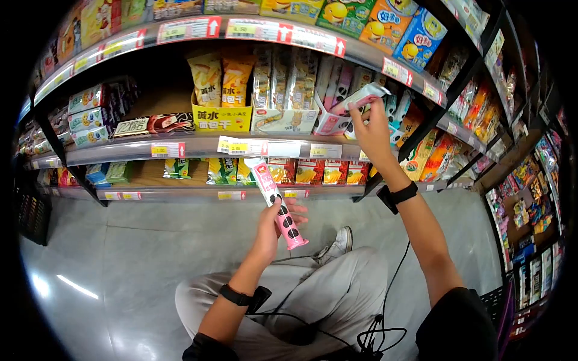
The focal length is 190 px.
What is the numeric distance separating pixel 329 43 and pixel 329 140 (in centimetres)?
28.7

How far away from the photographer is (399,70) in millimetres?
279

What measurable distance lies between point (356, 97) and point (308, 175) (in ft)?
1.21

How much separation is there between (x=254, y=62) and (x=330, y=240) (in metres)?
0.68

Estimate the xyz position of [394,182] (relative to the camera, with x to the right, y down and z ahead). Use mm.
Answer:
(206, 0, 330)

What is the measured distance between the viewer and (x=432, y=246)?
0.27 m

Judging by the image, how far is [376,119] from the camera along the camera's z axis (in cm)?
32.7

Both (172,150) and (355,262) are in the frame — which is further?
(355,262)

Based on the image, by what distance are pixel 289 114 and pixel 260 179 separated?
0.16m

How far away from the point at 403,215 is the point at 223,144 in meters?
0.43

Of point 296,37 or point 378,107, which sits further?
point 378,107

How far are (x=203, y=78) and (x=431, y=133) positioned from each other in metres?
0.98

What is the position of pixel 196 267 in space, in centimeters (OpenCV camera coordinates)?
(-32.2, 28.4, 51.5)

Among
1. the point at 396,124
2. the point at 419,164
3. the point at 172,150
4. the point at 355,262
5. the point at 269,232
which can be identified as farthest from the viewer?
the point at 419,164

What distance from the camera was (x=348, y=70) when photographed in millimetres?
413

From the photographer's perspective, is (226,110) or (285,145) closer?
(226,110)

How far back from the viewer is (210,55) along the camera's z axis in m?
0.30

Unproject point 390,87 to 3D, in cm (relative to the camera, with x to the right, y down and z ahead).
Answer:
(31.6, -30.4, 47.2)

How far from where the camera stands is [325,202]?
81.7 centimetres

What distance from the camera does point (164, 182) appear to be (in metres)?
0.54

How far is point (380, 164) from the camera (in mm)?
331

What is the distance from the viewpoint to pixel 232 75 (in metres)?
0.32

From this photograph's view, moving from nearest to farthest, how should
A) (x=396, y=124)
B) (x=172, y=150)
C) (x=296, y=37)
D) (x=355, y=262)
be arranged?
1. (x=296, y=37)
2. (x=172, y=150)
3. (x=355, y=262)
4. (x=396, y=124)
